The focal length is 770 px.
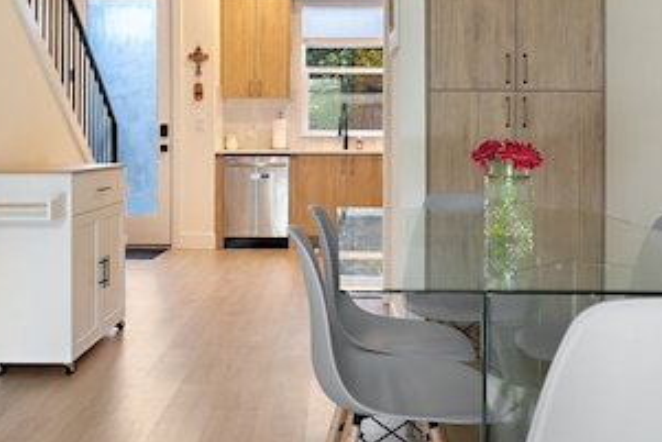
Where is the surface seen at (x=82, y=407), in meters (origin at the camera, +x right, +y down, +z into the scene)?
(-0.94, 0.69, 3.03)

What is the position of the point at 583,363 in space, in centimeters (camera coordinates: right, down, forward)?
(34, 19, 109)

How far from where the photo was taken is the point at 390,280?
1.82 metres

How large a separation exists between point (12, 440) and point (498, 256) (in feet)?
5.88

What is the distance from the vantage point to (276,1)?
7017 mm

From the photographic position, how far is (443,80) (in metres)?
3.73

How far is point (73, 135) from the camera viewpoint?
4384mm

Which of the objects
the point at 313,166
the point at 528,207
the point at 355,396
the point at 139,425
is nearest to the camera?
the point at 355,396

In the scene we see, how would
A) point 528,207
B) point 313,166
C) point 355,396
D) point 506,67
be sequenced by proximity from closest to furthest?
point 355,396, point 528,207, point 506,67, point 313,166

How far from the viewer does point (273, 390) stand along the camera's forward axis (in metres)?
3.22

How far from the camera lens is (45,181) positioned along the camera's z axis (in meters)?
3.24

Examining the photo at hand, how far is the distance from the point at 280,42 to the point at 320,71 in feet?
1.89

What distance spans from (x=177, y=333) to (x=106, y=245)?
0.62 metres

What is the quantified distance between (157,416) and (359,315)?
941 mm

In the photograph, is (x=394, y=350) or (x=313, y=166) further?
(x=313, y=166)

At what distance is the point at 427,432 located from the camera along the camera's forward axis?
177 centimetres

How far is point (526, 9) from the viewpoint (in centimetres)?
370

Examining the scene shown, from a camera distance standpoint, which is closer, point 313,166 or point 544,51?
point 544,51

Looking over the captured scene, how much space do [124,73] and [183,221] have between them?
1.48m

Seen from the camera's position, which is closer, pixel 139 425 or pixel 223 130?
pixel 139 425

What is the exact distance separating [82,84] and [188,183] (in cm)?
194

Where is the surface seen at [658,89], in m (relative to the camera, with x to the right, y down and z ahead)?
(1.35, -0.55, 3.15)

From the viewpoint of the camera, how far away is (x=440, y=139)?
12.4ft
